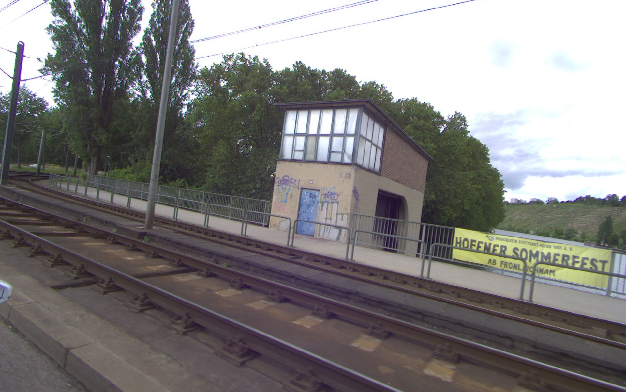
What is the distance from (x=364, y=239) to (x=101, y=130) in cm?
3491

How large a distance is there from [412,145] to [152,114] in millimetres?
28653

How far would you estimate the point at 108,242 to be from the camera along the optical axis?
6.78 m

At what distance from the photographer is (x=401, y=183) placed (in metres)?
18.0

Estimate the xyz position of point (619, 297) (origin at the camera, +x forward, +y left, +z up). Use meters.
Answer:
(8.70, -8.25, -2.41)

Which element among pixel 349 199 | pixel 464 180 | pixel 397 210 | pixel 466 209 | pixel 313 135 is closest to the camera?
pixel 349 199

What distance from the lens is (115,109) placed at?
117ft

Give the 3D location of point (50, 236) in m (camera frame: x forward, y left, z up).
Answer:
(6.21, 5.10, -0.59)

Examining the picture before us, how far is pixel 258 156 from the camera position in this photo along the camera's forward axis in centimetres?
4431

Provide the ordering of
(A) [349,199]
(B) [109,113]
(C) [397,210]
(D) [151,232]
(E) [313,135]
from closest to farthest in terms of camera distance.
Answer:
1. (D) [151,232]
2. (A) [349,199]
3. (E) [313,135]
4. (C) [397,210]
5. (B) [109,113]

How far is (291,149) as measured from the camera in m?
14.5

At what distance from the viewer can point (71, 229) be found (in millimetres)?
7990

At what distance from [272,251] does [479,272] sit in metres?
6.41

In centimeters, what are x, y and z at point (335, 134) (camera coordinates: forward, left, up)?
(1333, -87, 278)

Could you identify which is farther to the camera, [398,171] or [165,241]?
[398,171]

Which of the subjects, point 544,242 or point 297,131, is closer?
point 544,242

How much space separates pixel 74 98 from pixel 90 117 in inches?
89.8

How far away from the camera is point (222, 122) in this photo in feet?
139

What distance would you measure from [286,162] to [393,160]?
563cm

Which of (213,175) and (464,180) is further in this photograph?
(464,180)

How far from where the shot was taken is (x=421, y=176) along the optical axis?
21690 millimetres

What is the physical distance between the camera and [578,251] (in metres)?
9.03

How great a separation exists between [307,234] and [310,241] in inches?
63.6
